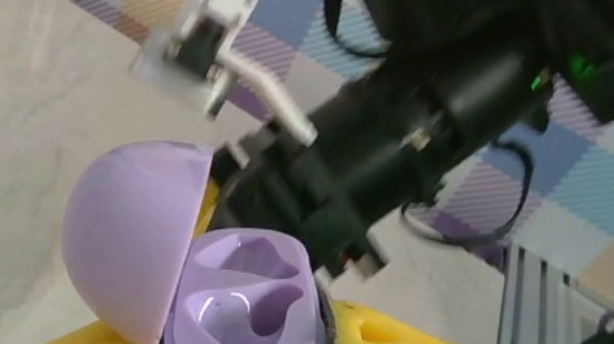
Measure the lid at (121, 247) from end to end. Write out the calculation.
Actual span ~ 2.2 cm
Edge pixels: (99, 318), (155, 142)
Span in pixels = sqrt((155 - 99)**2 + (318 - 142)**2) = 185 px
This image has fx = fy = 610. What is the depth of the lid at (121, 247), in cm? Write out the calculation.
Distance = focal length * actual span / span in pixels = 610 * 2.2 / 185 = 7.3 cm
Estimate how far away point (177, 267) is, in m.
0.067
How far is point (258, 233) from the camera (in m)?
0.094
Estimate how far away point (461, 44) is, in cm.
25.0
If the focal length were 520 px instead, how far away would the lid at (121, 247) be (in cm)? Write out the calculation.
Distance = focal length * actual span / span in pixels = 520 * 2.2 / 185 = 6.2 cm
